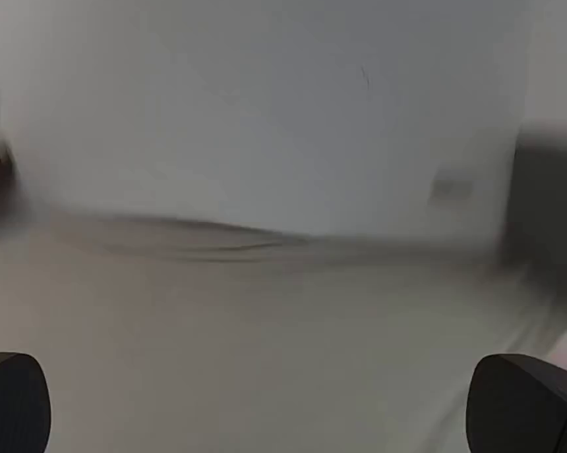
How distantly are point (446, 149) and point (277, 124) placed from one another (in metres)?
0.669

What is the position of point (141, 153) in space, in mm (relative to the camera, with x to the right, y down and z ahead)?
(-599, -299, 1478)

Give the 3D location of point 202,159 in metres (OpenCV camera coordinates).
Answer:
(-0.325, -0.269, 1.460)

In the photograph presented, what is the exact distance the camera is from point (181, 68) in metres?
1.350

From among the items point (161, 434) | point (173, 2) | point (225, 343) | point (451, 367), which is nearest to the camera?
point (161, 434)

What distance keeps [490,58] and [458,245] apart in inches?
29.29

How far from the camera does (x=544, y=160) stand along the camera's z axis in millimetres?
1136

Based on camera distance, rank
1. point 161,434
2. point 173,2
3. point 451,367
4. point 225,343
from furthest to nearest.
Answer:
point 173,2 > point 225,343 > point 451,367 > point 161,434

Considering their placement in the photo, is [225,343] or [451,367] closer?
[451,367]

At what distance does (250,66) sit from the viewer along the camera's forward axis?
132.7 centimetres

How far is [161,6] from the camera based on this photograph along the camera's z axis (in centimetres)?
127.1

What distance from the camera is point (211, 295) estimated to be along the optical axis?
100.0 centimetres

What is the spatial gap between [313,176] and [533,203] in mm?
865

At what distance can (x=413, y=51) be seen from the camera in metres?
1.253

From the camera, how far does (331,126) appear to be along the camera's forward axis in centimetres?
137.3

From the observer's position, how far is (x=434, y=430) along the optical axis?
0.515 metres

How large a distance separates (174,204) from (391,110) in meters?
0.962

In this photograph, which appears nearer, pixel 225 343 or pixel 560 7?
pixel 225 343

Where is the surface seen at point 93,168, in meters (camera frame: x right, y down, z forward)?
(-0.849, -0.246, 1.520)

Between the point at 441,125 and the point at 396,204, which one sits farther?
the point at 396,204

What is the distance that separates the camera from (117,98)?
1.410m

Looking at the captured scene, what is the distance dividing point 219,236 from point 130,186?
0.479m

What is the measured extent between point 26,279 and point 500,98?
1877 millimetres
